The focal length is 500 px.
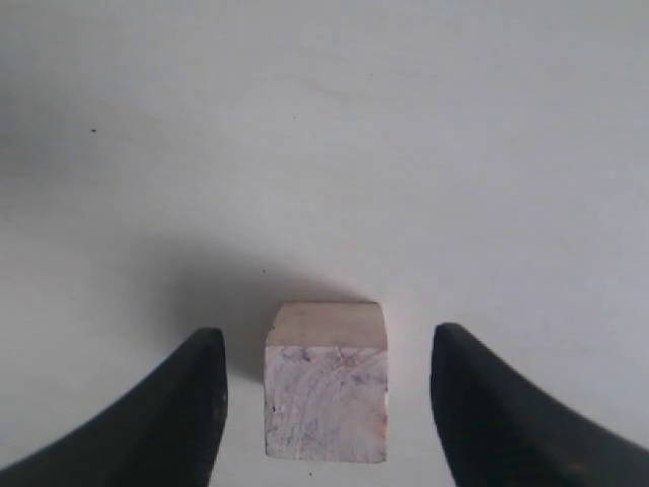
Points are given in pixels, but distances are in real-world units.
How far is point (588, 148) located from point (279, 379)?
0.133 meters

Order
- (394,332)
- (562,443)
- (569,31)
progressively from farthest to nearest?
1. (394,332)
2. (569,31)
3. (562,443)

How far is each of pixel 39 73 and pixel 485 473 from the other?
0.191 m

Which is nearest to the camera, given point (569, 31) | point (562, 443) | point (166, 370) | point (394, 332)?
point (562, 443)

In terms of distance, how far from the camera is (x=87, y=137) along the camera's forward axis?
0.188 meters

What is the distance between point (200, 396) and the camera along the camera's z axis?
0.318 ft

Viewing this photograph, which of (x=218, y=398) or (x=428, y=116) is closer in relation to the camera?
(x=218, y=398)

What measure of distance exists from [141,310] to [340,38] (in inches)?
5.09

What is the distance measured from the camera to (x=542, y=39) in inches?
6.78

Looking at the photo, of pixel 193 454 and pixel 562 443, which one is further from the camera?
pixel 193 454

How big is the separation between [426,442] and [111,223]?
0.500ft

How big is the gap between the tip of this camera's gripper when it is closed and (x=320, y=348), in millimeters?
34

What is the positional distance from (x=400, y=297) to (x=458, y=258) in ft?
0.088

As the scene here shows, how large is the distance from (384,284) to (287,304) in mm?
38

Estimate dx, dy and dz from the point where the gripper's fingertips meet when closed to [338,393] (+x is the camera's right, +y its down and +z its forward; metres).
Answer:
(0.003, 0.019, 0.035)

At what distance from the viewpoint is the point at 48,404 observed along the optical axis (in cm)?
21.1

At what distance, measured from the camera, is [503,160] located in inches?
7.10

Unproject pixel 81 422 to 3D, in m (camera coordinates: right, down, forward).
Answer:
(-0.101, 0.083, 0.212)

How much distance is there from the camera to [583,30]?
17.1 cm

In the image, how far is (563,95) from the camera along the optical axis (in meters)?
0.175

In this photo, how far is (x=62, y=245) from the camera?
0.197m

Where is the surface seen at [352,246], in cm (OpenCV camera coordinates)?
(1.1, 0.8, 19.0)

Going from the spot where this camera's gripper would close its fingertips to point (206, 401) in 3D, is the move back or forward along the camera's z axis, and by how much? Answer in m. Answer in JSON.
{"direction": "back", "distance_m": 0.019}

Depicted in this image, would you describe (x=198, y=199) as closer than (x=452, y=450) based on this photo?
No

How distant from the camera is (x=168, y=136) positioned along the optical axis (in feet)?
0.611

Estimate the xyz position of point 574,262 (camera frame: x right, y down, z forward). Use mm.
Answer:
(93, 14, 186)

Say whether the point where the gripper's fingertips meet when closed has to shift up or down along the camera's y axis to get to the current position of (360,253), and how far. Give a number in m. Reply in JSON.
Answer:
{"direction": "up", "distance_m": 0.022}
